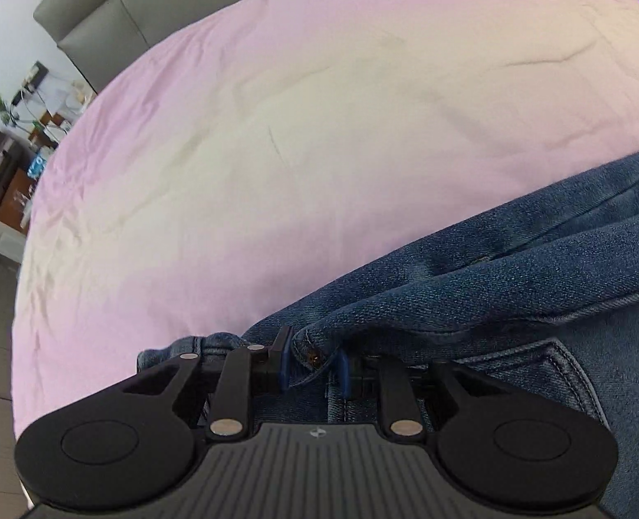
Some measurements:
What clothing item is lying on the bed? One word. Jeans
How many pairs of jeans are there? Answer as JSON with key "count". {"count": 1}
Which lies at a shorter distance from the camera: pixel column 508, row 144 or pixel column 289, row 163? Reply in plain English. Pixel column 508, row 144 is the nearer one.
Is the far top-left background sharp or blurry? Slightly blurry
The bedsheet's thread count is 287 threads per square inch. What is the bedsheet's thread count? 287 threads per square inch
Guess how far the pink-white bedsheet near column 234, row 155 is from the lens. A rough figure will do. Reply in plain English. The pink-white bedsheet near column 234, row 155 sits about 26 cm away.
